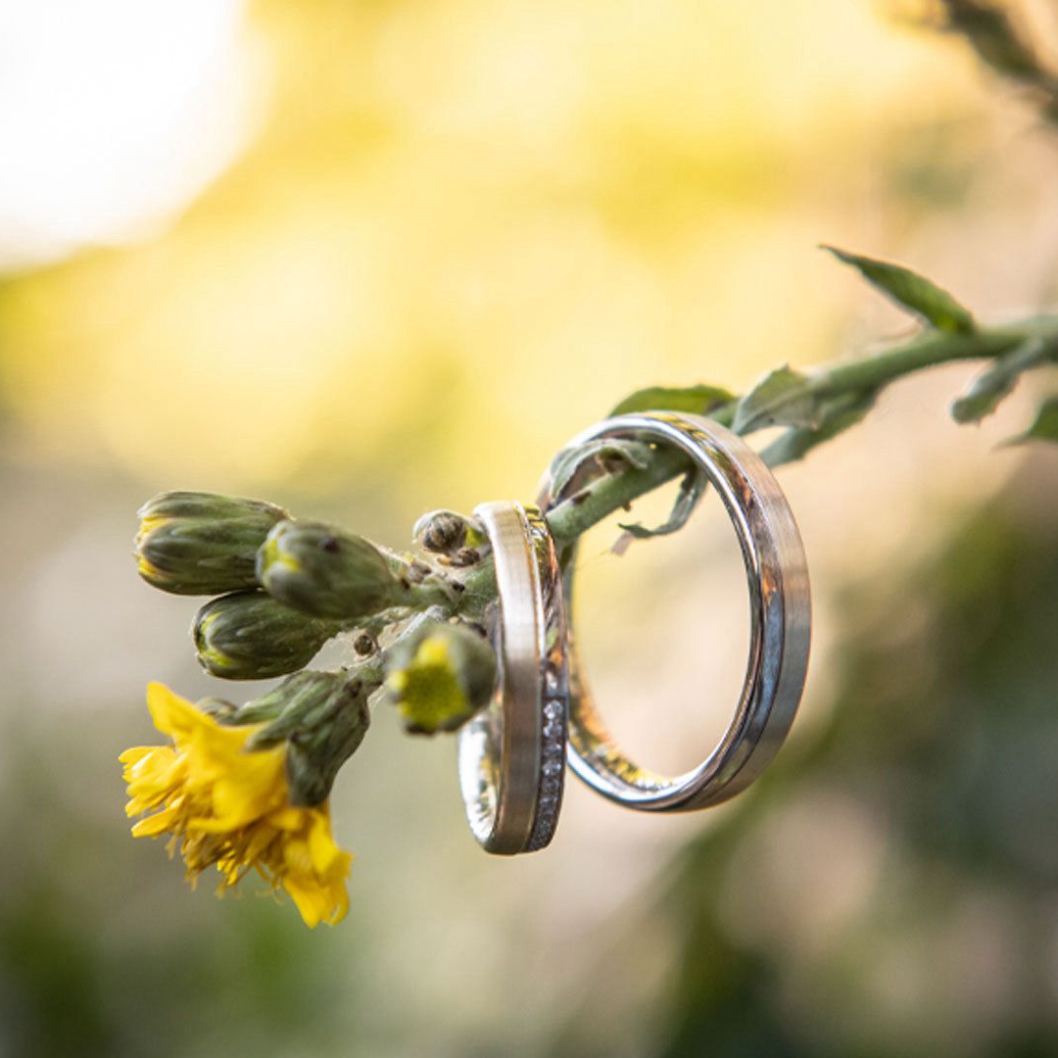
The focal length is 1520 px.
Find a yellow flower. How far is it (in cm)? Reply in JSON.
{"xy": [233, 808], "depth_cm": 8.1}
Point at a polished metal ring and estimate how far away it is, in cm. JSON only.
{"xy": [765, 620], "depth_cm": 7.6}
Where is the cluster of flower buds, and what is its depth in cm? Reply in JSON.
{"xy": [319, 601], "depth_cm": 7.8}
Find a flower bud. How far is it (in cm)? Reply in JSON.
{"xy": [203, 541], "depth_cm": 8.5}
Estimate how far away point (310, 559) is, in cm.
7.8
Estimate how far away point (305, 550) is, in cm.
7.8
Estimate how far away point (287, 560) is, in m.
0.078
